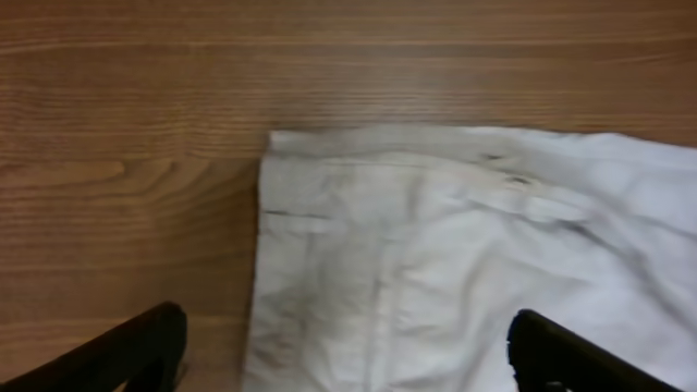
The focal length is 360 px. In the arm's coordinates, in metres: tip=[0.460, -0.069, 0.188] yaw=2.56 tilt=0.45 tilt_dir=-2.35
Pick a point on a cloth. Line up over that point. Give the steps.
Cloth: at (439, 228)
Going straight down, the gripper lands at: (327, 233)
Error right in the image: about 0.089 m
Error up in the image: about 0.006 m
Image right, in the arm's axes = (cos(yaw), sin(yaw)) = (cos(2.56), sin(2.56)) = (-0.836, 0.549)
Image up, in the arm's axes = (-sin(yaw), cos(yaw)) = (-0.549, -0.836)
Move = error right * image right + error up * image up = 0.089 * (-0.836, 0.549) + 0.006 * (-0.549, -0.836) = (-0.078, 0.044) m
Goal = tip + move = (0.460, -0.069) + (-0.078, 0.044) = (0.382, -0.025) m
Length of the move = sqrt((-0.078)^2 + 0.044^2) = 0.090 m
Lined up before moving (within 0.02 m)? 0.090 >= 0.02, so no
